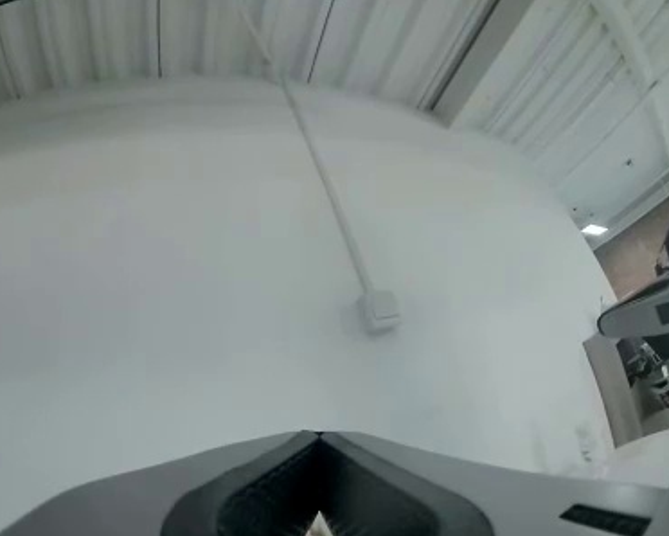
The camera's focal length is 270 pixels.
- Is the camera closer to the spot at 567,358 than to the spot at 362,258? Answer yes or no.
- No.
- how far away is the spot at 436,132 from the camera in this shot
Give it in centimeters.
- About 148.4 centimeters.
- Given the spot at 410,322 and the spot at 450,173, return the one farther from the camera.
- The spot at 450,173.
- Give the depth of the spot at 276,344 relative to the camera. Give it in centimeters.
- About 54.1 centimeters.
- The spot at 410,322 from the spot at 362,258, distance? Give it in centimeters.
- About 21.9 centimeters.
